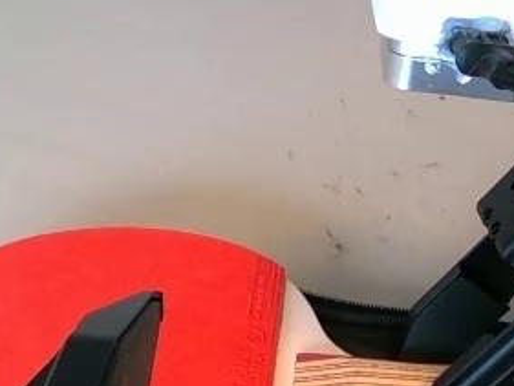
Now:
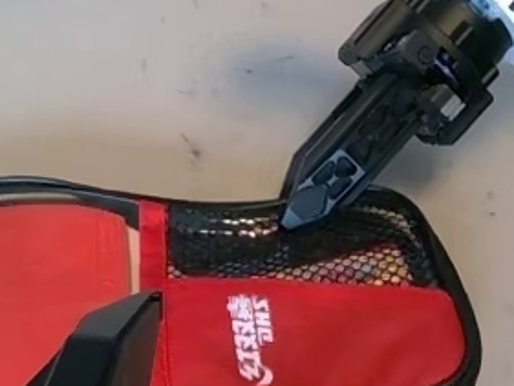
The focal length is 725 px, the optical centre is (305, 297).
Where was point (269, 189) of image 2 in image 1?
[407, 296]
